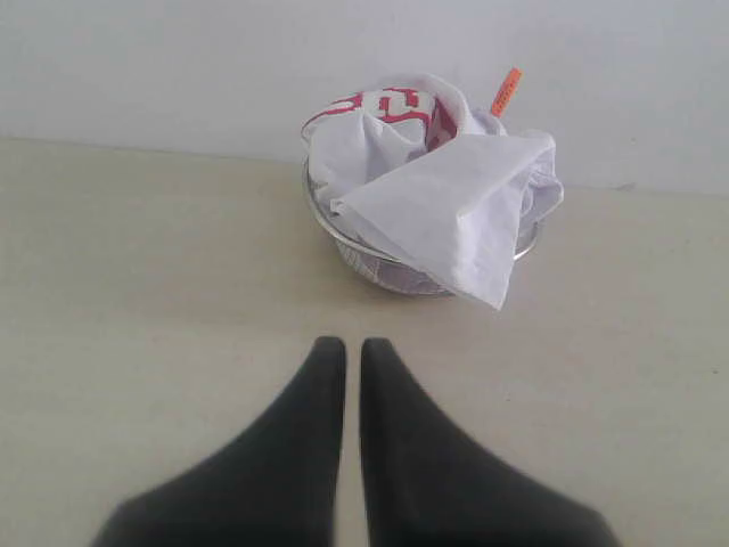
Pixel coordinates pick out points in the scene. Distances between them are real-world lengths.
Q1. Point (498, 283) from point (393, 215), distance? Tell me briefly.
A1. Roughly 8.3 centimeters.

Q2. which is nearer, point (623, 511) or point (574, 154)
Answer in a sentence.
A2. Point (623, 511) is nearer the lens.

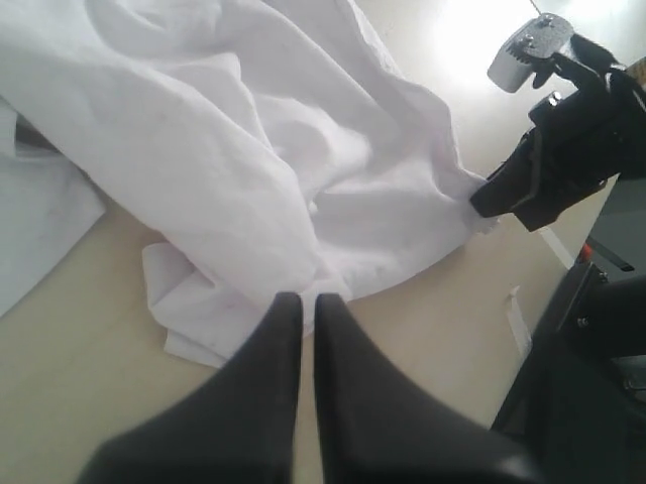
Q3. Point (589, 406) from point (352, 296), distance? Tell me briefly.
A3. Roughly 25.1 centimeters.

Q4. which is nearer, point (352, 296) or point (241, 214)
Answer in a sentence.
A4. Point (241, 214) is nearer the lens.

